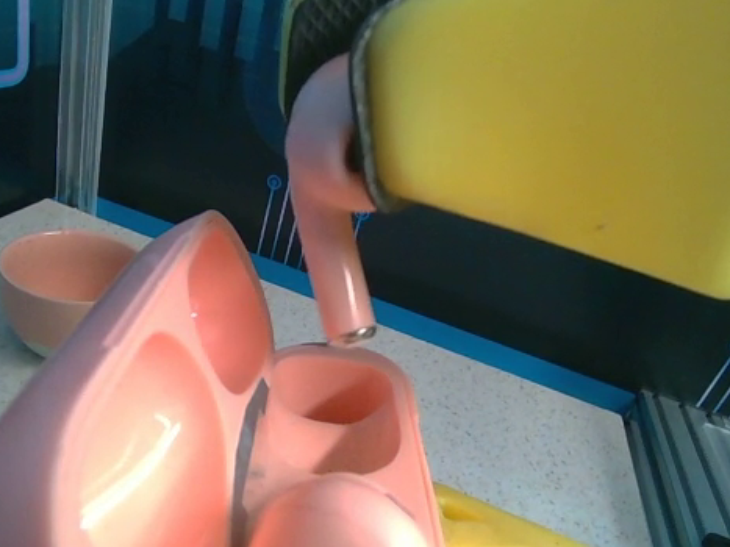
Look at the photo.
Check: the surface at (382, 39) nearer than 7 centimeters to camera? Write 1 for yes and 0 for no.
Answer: 1
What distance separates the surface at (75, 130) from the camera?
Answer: 71.7 centimeters.
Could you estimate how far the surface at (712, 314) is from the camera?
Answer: 66.7 centimeters.
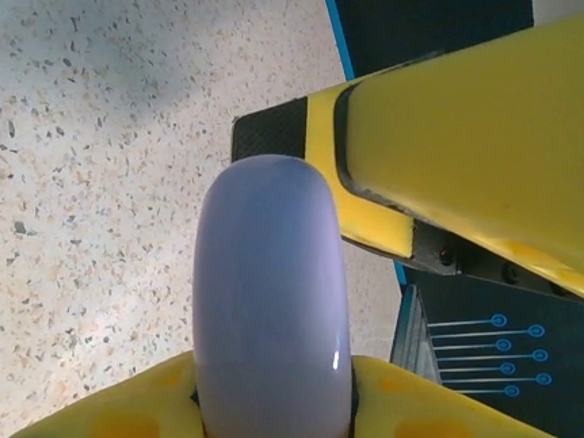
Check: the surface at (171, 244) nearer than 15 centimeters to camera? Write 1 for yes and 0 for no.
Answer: 0
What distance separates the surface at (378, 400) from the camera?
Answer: 7.3 centimeters.
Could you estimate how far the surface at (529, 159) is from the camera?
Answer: 6.8 centimeters.
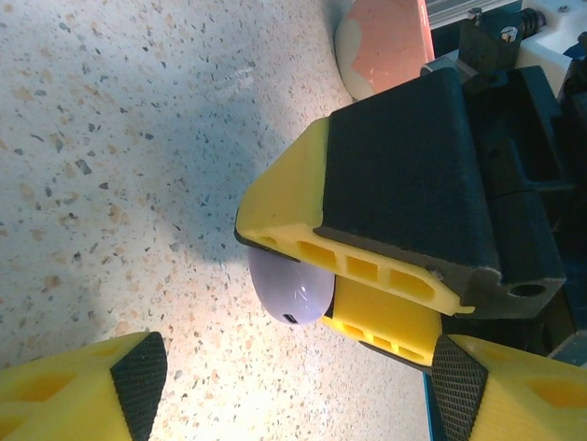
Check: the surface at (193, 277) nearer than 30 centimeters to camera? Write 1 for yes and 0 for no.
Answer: 1
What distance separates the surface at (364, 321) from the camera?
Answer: 13.7 centimeters.
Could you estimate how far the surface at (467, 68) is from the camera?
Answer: 14.2 centimeters.
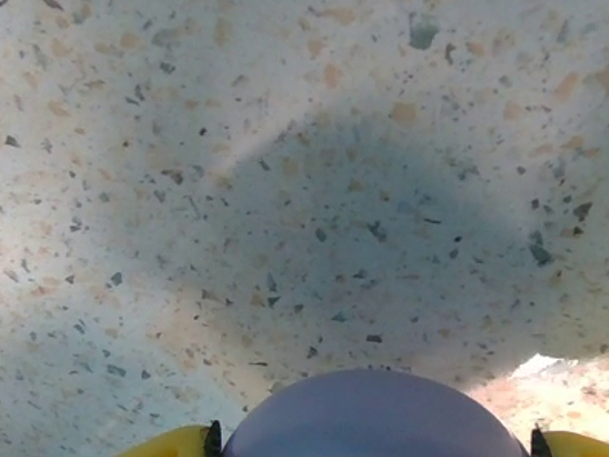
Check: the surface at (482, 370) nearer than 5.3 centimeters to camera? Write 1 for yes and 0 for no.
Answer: 0
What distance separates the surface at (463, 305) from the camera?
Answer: 9.8 centimeters.
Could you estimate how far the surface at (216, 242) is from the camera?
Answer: 11.0 centimeters.
